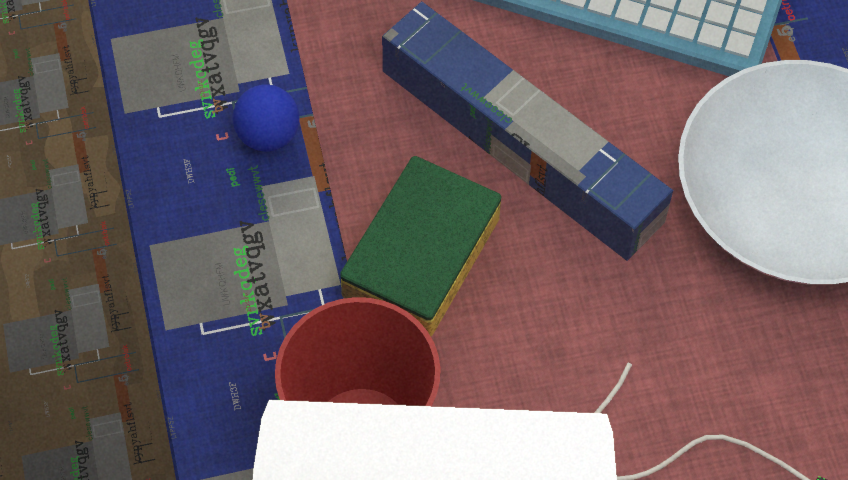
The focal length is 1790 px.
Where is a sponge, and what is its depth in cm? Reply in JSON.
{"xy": [422, 242], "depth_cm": 109.7}
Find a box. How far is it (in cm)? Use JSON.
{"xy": [526, 130], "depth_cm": 112.2}
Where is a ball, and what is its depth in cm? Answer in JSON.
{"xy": [266, 117], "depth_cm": 113.0}
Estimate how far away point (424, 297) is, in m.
1.079
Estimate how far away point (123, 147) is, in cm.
116.5
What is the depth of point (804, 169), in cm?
115.5
